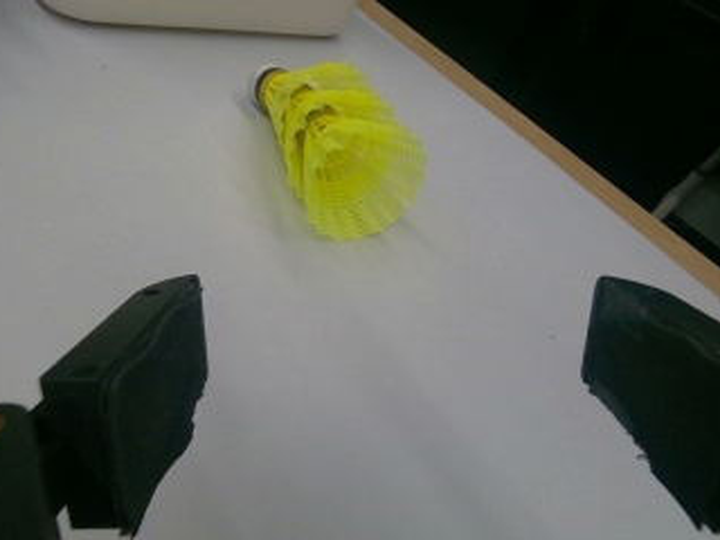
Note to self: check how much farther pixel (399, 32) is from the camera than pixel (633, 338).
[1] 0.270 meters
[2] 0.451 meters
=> [2] 0.451 meters
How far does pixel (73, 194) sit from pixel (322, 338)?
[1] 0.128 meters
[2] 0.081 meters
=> [1] 0.128 meters
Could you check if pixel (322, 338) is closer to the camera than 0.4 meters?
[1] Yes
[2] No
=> [1] Yes
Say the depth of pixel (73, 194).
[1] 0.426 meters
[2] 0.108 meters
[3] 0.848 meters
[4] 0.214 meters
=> [4] 0.214 meters
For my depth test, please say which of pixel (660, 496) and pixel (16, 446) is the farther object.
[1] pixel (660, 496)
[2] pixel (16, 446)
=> [1] pixel (660, 496)
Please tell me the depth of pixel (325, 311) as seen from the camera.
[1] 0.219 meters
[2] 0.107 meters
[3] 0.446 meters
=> [1] 0.219 meters
